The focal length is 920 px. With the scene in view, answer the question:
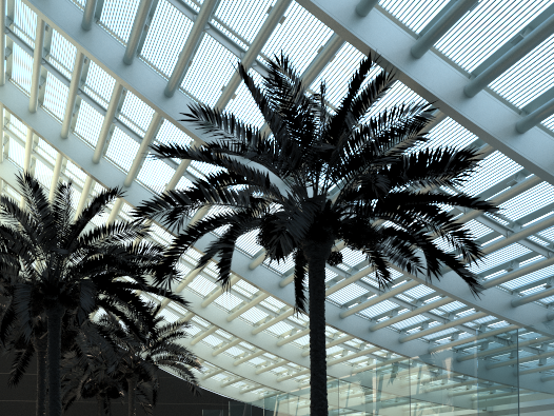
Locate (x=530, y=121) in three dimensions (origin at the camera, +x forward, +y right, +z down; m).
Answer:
(13.80, 3.68, -1.22)

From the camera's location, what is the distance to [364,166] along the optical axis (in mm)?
12731

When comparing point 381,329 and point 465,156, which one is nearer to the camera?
point 465,156

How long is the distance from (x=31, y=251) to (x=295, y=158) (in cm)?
774

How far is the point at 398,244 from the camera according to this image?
14832 millimetres

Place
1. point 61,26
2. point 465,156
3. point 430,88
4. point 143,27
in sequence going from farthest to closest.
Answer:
point 61,26, point 143,27, point 430,88, point 465,156

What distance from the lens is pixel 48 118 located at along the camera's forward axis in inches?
973

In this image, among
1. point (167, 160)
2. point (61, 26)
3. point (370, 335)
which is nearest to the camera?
point (61, 26)

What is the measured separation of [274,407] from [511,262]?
5792 millimetres

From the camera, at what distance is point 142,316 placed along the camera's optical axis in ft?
58.1

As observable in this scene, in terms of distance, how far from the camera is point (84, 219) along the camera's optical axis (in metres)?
17.4

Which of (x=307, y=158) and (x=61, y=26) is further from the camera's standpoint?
(x=61, y=26)

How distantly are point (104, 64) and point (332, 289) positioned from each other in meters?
8.15

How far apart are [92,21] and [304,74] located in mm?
5047

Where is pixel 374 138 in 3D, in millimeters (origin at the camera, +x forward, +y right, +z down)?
(12443, 1275, -873)

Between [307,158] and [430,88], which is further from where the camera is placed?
[430,88]

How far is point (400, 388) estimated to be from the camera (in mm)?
12523

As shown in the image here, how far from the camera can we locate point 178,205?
14.1 meters

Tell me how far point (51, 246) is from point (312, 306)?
6.37 m

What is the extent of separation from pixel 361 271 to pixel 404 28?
871cm

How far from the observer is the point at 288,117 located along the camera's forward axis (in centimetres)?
1302

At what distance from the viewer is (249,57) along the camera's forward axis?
1633 cm

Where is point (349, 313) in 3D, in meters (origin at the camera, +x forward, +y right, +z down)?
(24.96, 1.95, 2.80)
